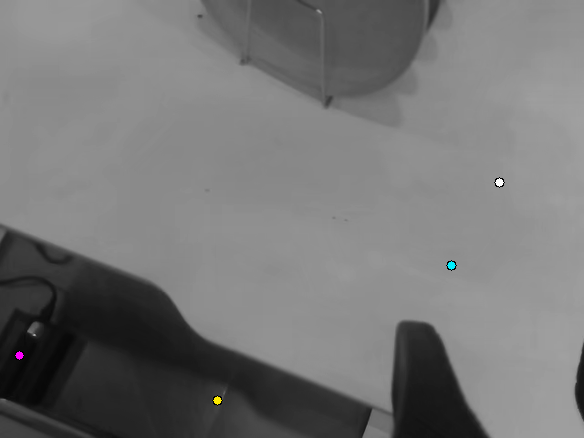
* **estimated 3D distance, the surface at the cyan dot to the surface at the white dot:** 84mm
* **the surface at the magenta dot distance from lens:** 1139mm
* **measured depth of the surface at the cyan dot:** 430mm
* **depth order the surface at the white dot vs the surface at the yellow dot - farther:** the surface at the yellow dot
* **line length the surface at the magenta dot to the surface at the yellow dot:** 413mm
